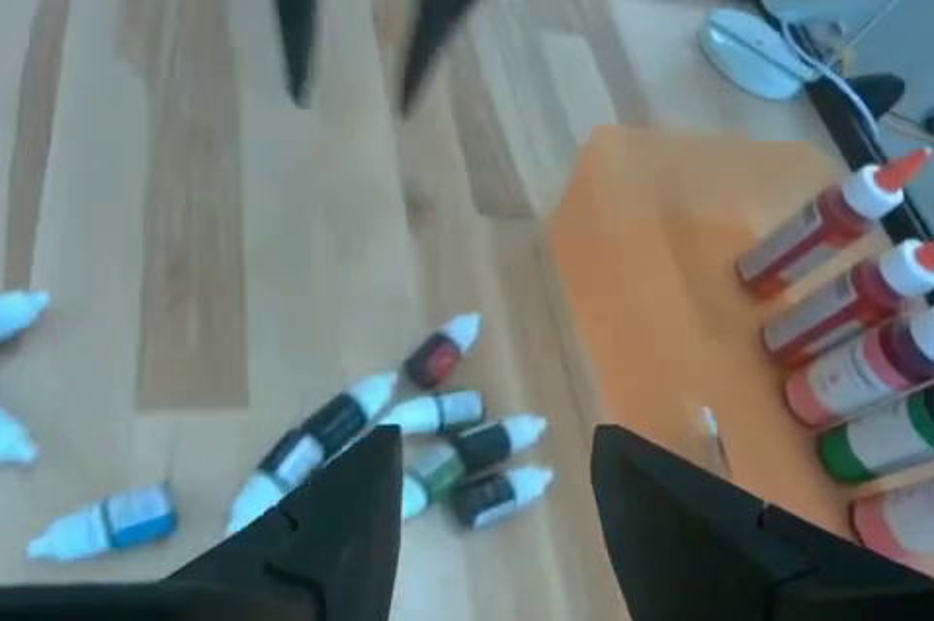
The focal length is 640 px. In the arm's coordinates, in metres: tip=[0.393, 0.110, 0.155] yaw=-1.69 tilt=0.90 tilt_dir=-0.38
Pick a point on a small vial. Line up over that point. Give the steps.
Small vial: at (129, 520)
Where the gripper would land: (328, 578)
Gap right in the image ≈ -0.076 m
Gap up in the image ≈ 0.014 m
Image right, in the arm's axes = (cos(yaw), sin(yaw)) = (cos(-1.69), sin(-1.69)) = (-0.119, -0.993)
Image up, in the arm's axes = (-sin(yaw), cos(yaw)) = (0.993, -0.119)
Move = gap right × image right + gap up × image up = -0.076 × (-0.119, -0.993) + 0.014 × (0.993, -0.119) = (0.023, 0.074) m
Goal = tip + move = (0.393, 0.110) + (0.023, 0.074) = (0.416, 0.184) m
Distance to move = √(0.023² + 0.074²) = 0.077 m
Lined up before moving (within 0.02 m)? 0.077 ≥ 0.02, so no
